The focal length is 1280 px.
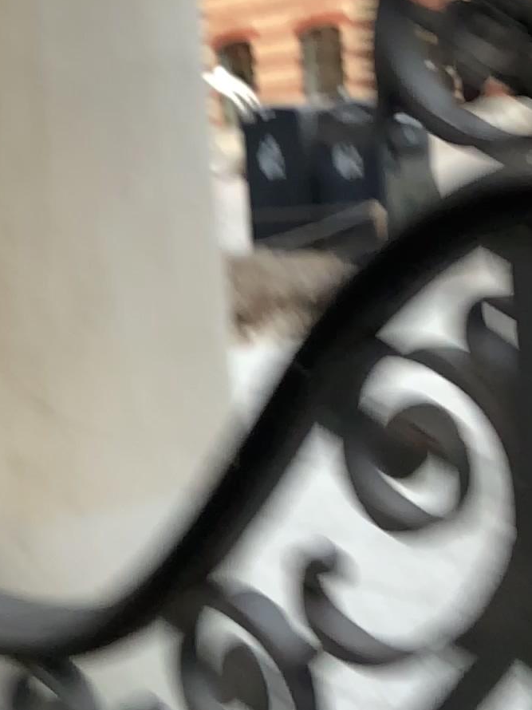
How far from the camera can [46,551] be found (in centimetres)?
132

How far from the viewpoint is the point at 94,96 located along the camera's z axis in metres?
1.25

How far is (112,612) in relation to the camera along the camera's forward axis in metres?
0.88

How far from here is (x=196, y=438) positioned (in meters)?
1.37

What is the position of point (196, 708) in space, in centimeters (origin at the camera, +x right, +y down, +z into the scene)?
(-5, 22, 86)

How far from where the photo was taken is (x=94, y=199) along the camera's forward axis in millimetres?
1262

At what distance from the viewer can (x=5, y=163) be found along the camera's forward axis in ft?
4.08

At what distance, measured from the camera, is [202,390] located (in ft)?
4.44

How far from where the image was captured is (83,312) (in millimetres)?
1279

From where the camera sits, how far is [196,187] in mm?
1312
